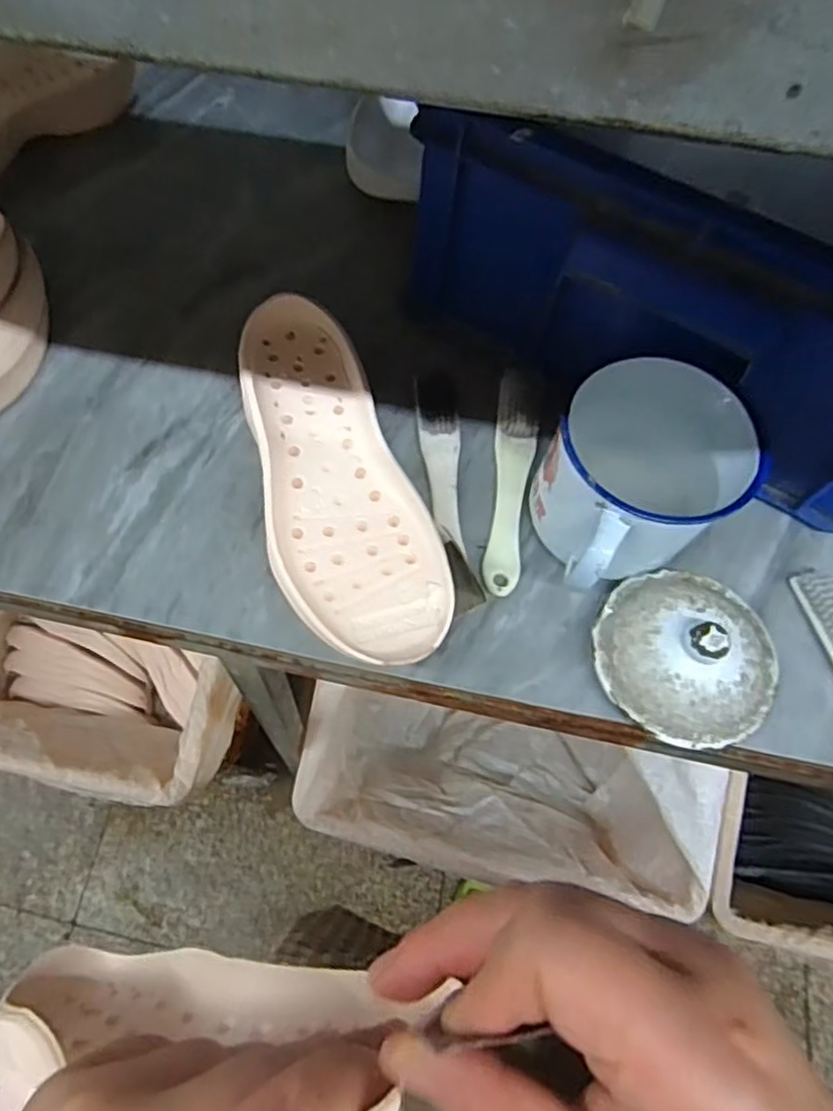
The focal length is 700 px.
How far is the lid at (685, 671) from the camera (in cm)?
39.4
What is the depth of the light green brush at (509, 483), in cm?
45.0
